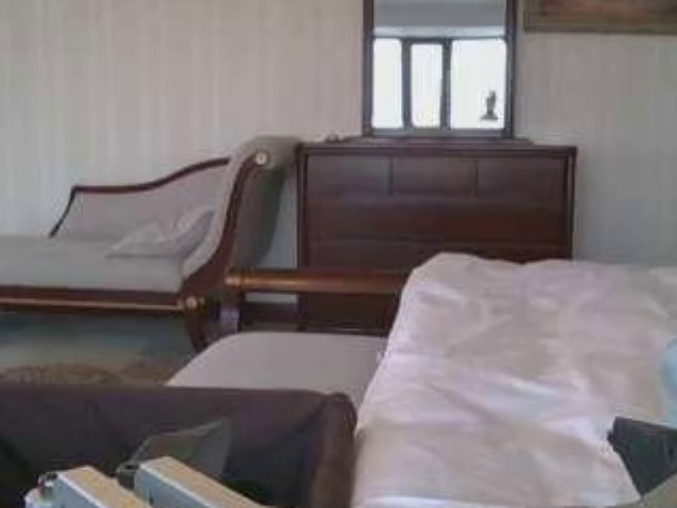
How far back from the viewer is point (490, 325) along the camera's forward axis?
1.390 metres

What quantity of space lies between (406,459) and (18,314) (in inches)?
142.93

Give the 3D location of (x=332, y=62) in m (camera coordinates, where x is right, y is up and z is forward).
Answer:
(-0.028, 0.892, 3.927)

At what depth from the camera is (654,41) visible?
12.309 feet

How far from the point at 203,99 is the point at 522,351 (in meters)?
3.049

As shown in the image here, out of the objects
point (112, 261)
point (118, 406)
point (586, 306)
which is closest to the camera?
point (118, 406)

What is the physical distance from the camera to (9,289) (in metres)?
3.506

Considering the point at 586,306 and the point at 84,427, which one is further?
the point at 586,306

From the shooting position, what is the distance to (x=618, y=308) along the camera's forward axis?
1503 millimetres

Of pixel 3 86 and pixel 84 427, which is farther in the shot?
pixel 3 86

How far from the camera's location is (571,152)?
3422mm

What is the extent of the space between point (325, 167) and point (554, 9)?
129.9cm

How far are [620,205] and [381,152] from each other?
120.8cm

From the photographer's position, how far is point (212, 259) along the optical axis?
11.063ft

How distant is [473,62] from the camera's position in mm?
3841

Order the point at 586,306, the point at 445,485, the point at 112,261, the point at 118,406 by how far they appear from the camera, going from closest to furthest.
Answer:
the point at 445,485, the point at 118,406, the point at 586,306, the point at 112,261

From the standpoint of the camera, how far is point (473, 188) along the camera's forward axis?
3486 mm

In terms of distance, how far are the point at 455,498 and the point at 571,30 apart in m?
3.464

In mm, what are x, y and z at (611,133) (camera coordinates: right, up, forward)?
(1262, 559, 3831)

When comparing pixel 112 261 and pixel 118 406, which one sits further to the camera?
pixel 112 261

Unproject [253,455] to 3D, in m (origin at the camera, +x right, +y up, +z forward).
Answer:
(-0.090, -0.215, 0.907)

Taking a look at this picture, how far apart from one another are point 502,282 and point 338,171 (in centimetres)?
184.0

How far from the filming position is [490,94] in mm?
3852
